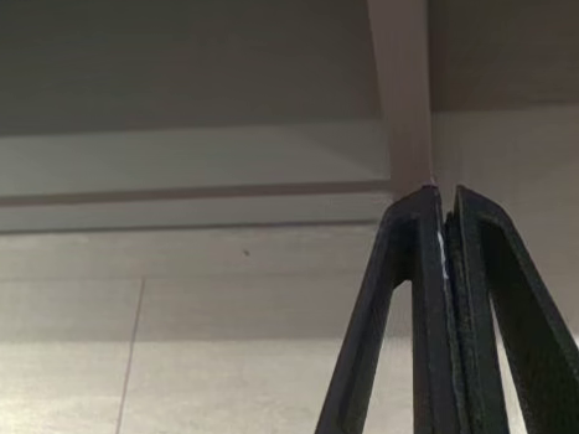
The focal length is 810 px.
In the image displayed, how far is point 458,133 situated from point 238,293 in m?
0.286

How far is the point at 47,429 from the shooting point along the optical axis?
30.28 inches

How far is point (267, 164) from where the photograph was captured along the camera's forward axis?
2.576 feet

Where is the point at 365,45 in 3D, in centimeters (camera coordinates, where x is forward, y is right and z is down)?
(82.9, 8.1, -17.5)

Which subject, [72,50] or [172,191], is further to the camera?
[72,50]

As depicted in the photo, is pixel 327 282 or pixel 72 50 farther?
pixel 72 50

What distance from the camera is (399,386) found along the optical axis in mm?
676

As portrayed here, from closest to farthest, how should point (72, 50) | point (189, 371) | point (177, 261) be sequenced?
point (189, 371)
point (177, 261)
point (72, 50)

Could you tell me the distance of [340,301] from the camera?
78.0 centimetres

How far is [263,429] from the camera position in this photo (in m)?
0.729

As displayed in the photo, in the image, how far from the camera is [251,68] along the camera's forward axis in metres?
0.847

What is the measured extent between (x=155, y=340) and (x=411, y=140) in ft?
1.032

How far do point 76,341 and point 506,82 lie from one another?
52.4 cm

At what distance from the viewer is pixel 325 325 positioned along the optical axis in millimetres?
770

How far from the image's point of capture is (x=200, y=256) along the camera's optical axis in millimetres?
835

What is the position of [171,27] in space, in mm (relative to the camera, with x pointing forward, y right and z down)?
(896, -122, -203)

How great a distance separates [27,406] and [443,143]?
487 mm

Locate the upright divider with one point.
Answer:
(396,42)
